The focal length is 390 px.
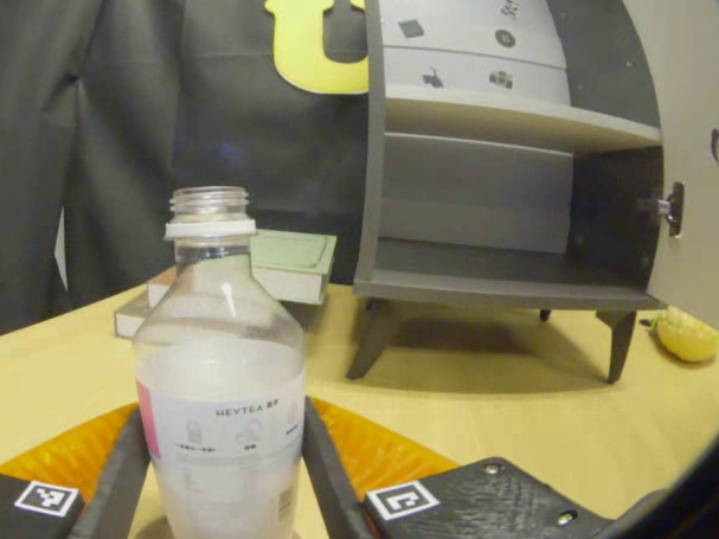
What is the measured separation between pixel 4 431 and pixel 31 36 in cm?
97.6

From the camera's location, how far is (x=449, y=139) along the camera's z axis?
57.3 centimetres

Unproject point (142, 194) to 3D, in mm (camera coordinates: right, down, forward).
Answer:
(-531, -206, 805)

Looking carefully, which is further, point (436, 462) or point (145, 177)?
point (145, 177)

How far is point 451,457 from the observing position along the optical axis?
31.3 centimetres

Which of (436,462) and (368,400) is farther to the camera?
(368,400)

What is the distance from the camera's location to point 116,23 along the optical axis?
65.1cm

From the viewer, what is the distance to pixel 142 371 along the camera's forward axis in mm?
103

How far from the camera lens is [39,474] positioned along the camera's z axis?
6.6cm

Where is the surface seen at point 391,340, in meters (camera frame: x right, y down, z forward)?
(0.052, 0.119, 0.559)

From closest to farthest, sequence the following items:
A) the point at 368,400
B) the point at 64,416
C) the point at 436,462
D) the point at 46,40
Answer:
the point at 436,462, the point at 64,416, the point at 368,400, the point at 46,40

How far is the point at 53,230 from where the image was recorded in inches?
27.84

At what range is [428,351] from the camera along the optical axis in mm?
535

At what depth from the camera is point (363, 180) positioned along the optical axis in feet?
2.520

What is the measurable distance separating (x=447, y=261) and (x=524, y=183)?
0.822 ft

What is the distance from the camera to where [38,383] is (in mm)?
277

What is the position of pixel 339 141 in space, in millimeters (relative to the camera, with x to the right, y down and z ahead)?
(-32, -303, 760)

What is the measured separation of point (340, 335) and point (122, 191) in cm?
68.5

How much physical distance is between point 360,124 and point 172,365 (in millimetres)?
750

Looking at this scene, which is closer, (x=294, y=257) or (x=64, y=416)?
(x=64, y=416)

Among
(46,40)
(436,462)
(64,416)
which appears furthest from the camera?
(46,40)

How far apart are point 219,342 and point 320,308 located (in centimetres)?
55.3
